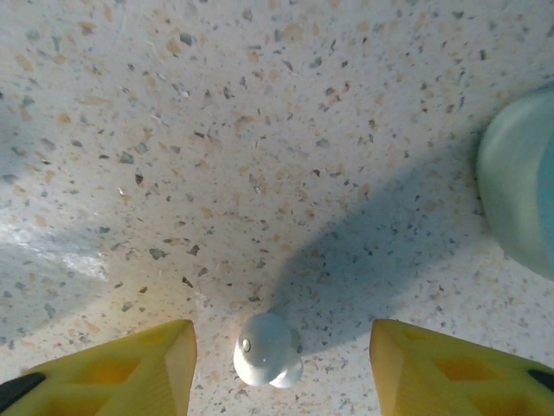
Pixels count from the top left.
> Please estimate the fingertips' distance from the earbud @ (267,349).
0.6 cm
